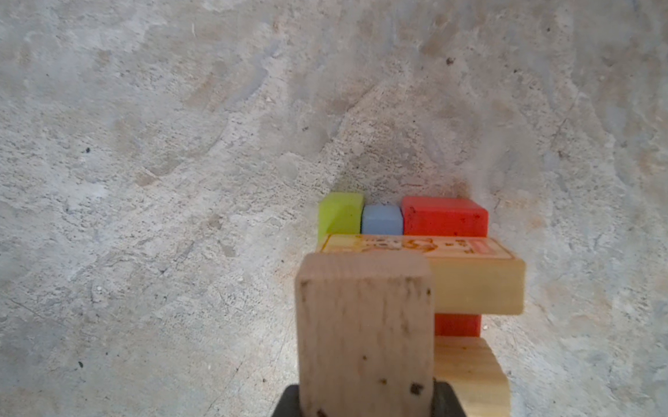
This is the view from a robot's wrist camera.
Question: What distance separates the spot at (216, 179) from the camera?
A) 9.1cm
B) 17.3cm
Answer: B) 17.3cm

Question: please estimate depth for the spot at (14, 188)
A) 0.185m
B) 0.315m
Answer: A) 0.185m

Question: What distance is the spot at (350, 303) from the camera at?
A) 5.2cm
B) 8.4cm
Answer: B) 8.4cm

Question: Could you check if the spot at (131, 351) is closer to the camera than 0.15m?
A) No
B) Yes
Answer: A) No

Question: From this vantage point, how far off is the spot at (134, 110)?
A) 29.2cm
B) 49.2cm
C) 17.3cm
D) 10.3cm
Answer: C) 17.3cm

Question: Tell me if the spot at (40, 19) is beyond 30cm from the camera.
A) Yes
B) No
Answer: B) No

